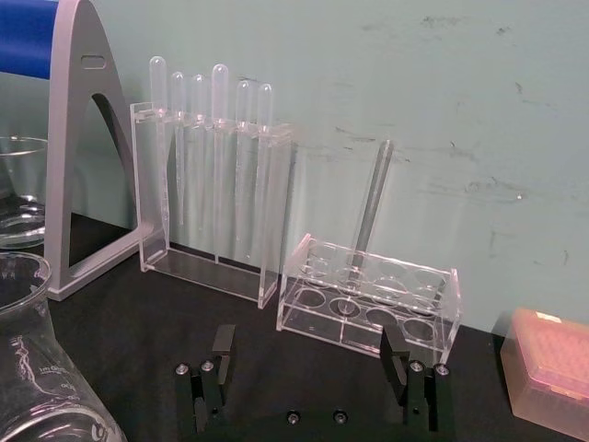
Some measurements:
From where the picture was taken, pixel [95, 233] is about 0.486 metres away.
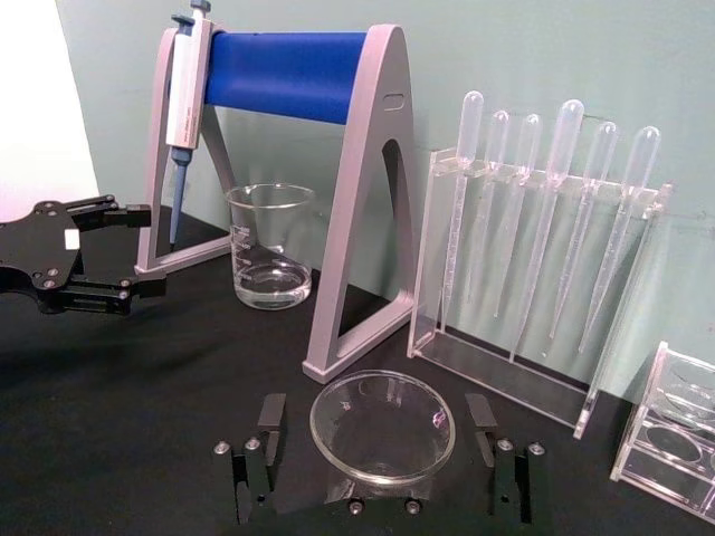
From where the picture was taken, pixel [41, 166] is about 0.887 metres away.
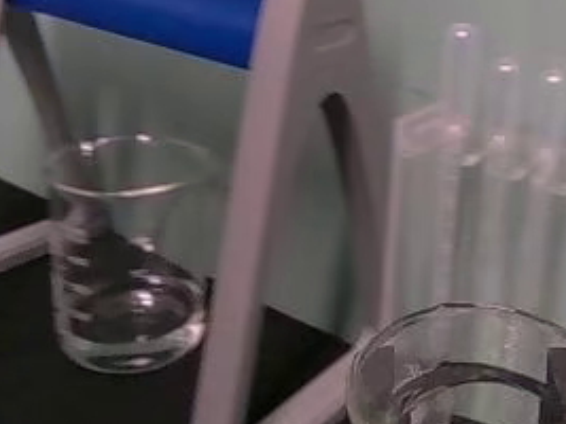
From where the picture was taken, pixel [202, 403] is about 0.403 metres away.
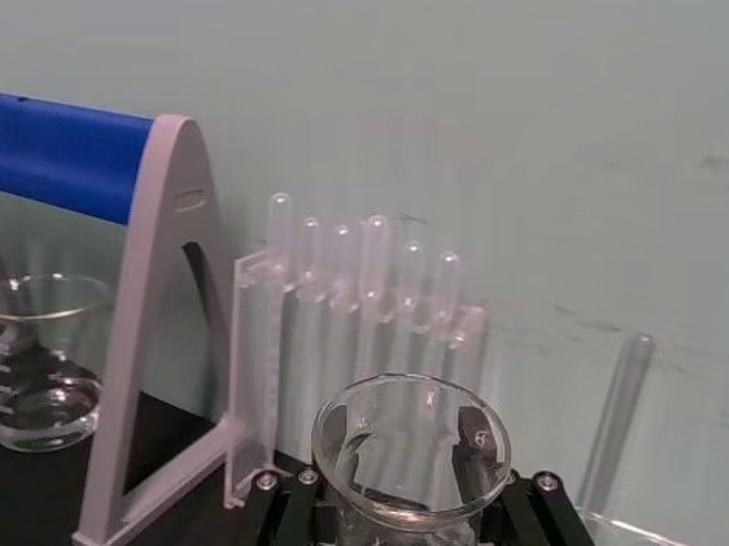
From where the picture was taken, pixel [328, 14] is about 0.389 metres away.
